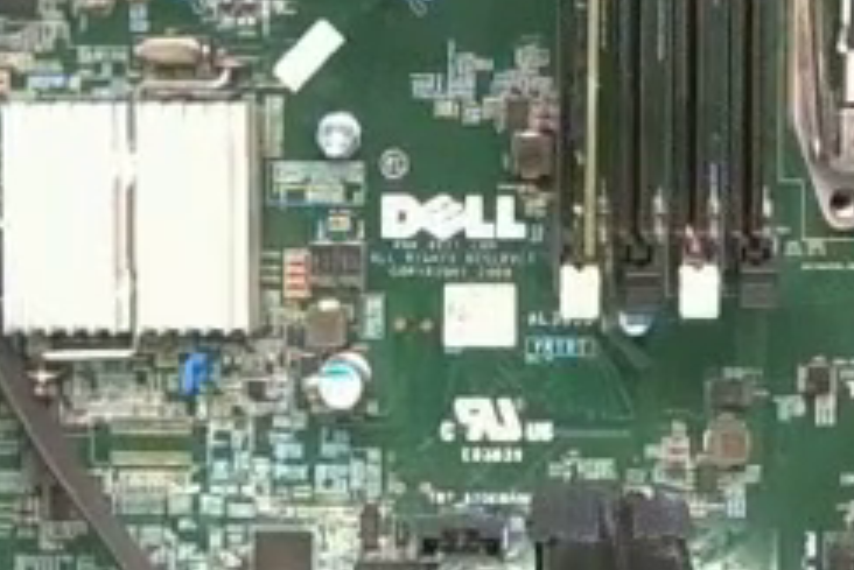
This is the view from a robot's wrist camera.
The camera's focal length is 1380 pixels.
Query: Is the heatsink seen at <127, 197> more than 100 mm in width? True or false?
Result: false
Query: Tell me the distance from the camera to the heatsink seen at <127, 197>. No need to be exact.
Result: 248 mm from the camera.
